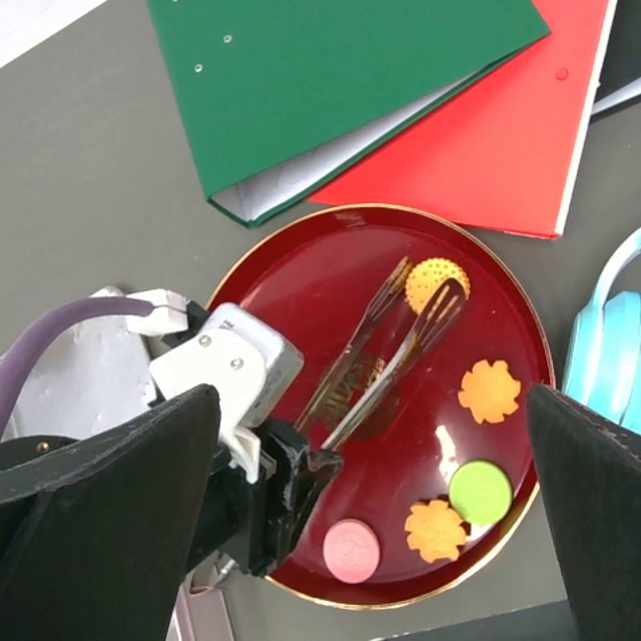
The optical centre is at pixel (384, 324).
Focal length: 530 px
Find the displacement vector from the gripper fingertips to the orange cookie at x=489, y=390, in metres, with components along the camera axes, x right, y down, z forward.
(0.078, 0.026, 0.220)
